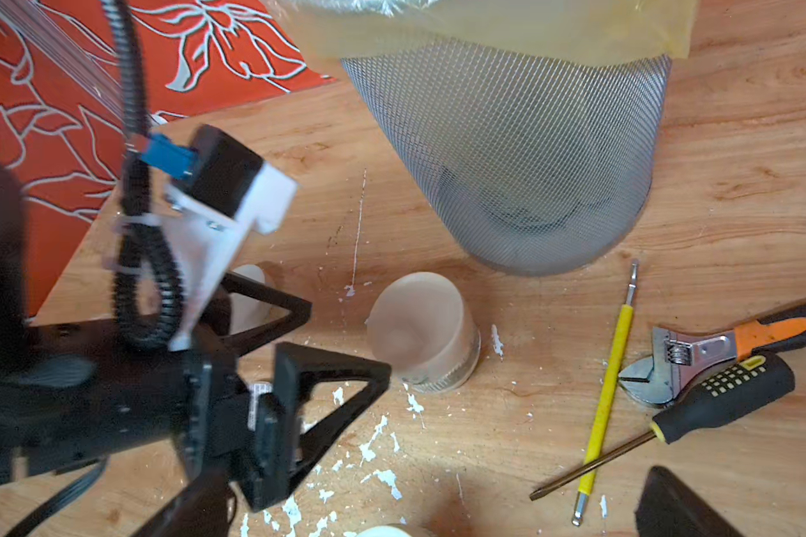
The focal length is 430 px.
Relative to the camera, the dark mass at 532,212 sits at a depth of 38.4 cm.
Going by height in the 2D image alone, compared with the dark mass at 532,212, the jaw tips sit lower.
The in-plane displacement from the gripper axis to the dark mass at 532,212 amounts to 8.3 cm to the right and 5.7 cm down.
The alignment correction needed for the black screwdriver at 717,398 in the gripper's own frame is 19.0 cm to the right and 12.8 cm down.
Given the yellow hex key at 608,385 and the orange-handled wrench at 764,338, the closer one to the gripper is the yellow hex key.
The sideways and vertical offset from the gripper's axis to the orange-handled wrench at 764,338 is 23.9 cm to the right and 10.7 cm down.
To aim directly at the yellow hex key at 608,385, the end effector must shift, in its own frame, down.
